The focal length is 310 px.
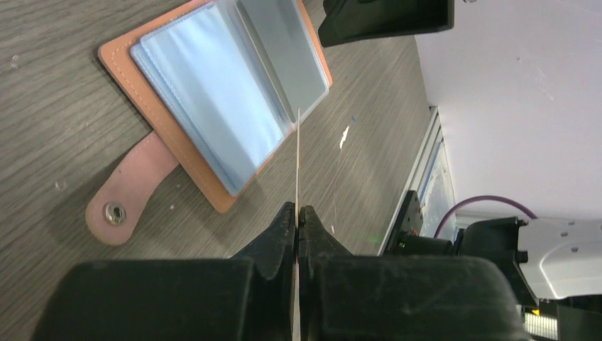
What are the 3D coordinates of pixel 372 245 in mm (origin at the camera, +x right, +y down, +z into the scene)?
(84, 85, 358)

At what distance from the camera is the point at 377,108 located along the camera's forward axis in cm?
36.5

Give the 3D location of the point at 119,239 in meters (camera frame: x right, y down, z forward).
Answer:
(-0.073, 0.027, 0.122)

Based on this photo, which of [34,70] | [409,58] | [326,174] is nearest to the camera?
[34,70]

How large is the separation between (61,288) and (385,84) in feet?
1.29

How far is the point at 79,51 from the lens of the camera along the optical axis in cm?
12.7

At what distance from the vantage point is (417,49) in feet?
1.58

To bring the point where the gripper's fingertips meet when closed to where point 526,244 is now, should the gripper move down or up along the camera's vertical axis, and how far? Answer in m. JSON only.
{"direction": "down", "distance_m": 0.054}

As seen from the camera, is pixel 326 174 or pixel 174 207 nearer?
pixel 174 207

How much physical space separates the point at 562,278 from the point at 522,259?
0.105 feet

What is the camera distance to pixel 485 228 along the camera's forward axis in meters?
0.34

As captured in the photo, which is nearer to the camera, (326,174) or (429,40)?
(326,174)

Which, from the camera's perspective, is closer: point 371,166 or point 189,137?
point 189,137

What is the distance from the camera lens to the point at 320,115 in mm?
271

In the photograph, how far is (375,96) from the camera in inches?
14.26

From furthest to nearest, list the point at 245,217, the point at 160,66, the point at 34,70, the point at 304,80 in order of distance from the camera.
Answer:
the point at 304,80
the point at 245,217
the point at 160,66
the point at 34,70

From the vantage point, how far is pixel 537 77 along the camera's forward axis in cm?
46.4

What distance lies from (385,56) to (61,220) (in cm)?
37.0

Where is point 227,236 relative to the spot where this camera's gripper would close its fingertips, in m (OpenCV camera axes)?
(-0.043, 0.022, 0.041)

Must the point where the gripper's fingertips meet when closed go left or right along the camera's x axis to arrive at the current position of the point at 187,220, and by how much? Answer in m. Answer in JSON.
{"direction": "left", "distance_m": 0.060}

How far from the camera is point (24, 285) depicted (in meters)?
0.12

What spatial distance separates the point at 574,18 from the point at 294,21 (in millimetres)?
415

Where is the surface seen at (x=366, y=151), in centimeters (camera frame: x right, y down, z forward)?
(7.4, -2.3, 34.3)

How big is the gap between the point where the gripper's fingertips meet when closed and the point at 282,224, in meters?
0.04

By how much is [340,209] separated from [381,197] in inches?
3.94

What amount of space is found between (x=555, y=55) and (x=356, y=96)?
1.115 feet

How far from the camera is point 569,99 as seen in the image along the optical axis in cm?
46.4
